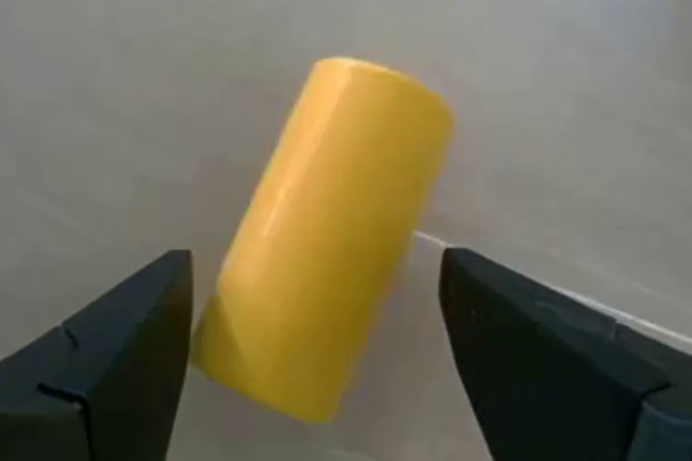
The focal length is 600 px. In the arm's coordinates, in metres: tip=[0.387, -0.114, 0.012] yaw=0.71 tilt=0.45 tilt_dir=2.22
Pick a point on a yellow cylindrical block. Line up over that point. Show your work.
Yellow cylindrical block: pixel (323, 228)
Going straight down, the gripper lands at: (332, 280)
Error right in the image ≈ -0.003 m
Error up in the image ≈ 0.009 m
Image right, in the arm's axes = (cos(yaw), sin(yaw)) = (cos(0.71), sin(0.71)) = (0.758, 0.652)
Image up, in the arm's axes = (-sin(yaw), cos(yaw)) = (-0.652, 0.758)
Move = error right * image right + error up * image up = -0.003 * (0.758, 0.652) + 0.009 * (-0.652, 0.758) = (-0.008, 0.005) m
Target = tip + move = (0.387, -0.114) + (-0.008, 0.005) = (0.379, -0.109) m
Length of the move = sqrt((-0.008)^2 + 0.005^2) = 0.009 m
Already lined up (within 0.02 m)? 0.009 < 0.02, so yes
